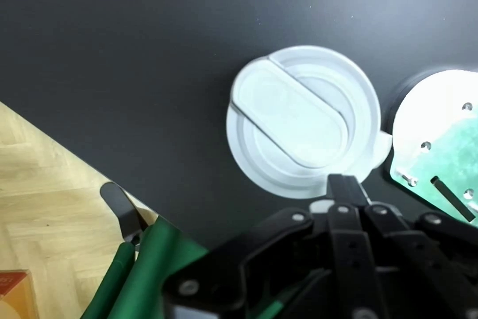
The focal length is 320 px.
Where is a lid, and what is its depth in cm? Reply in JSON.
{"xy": [303, 133], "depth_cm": 17.6}
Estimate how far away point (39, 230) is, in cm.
118.0
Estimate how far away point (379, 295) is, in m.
0.075
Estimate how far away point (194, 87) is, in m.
0.390
